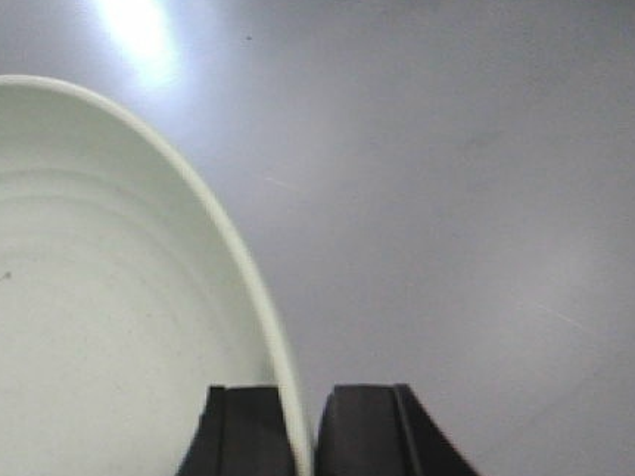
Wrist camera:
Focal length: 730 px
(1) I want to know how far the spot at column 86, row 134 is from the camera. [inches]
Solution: 7 in
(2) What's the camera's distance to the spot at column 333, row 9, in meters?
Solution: 2.49 m
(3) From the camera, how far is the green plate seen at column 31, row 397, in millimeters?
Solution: 176 mm
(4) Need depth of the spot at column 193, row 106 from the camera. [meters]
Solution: 2.22 m
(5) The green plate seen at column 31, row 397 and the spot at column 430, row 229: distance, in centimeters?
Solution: 142 cm
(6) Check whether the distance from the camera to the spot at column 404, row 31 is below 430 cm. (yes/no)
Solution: yes
